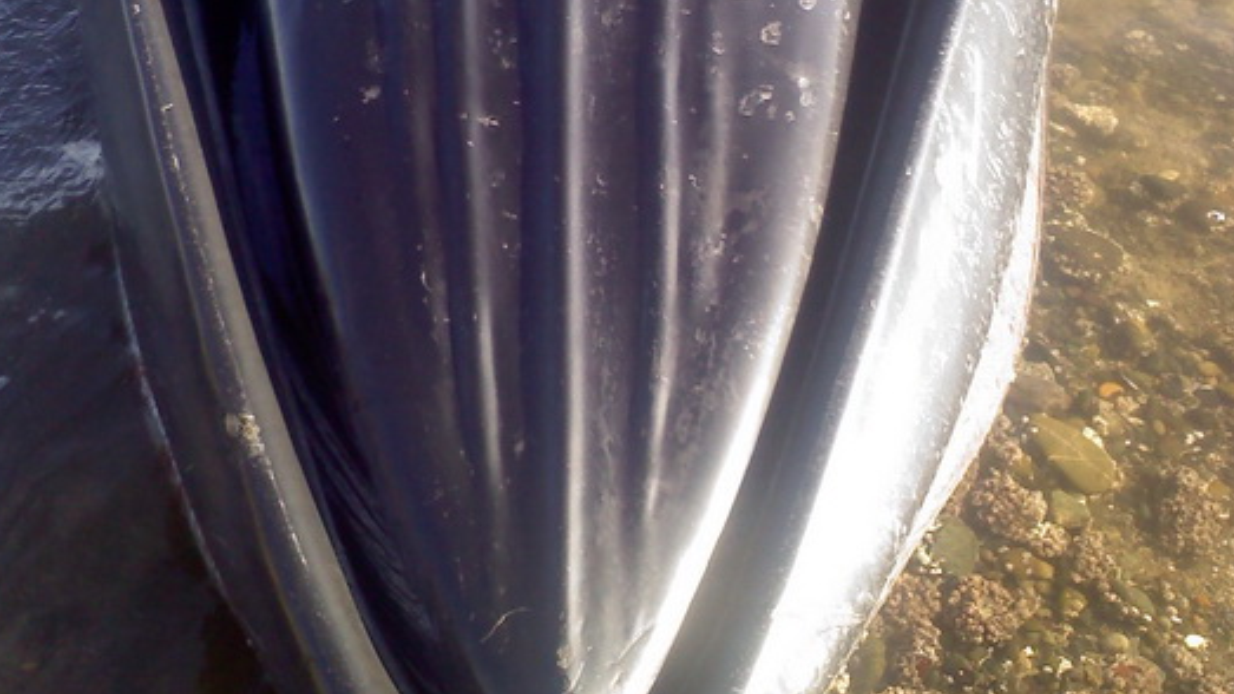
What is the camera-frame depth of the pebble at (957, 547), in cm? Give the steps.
Opposite edges: (954, 516), (954, 578)
Physical span across the view ≈ 11.4 cm
Apparent span = 578 - 516 = 62 px
Focal length ≈ 1580 px
Depth = focal length × physical span / apparent span = 1580 × 11.4 / 62 = 290.5 cm
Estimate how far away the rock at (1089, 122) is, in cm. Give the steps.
Opposite edges: (1059, 107), (1119, 126)
Physical span across the view ≈ 15.7 cm
Apparent span = √((1119 - 1059)² + (126 - 107)²) = 63 px
Depth = focal length × physical span / apparent span = 1580 × 15.7 / 63 = 393.7 cm
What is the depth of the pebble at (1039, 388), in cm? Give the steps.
Opposite edges: (1008, 396), (1070, 396)
Physical span across the view ≈ 12.6 cm
Apparent span = 1070 - 1008 = 62 px
Depth = focal length × physical span / apparent span = 1580 × 12.6 / 62 = 321.1 cm
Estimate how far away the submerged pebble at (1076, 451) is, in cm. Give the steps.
Opposite edges: (1039, 415), (1106, 494)
Physical span across the view ≈ 20.3 cm
Apparent span = √((1106 - 1039)² + (494 - 415)²) = 104 px
Depth = focal length × physical span / apparent span = 1580 × 20.3 / 104 = 308.4 cm
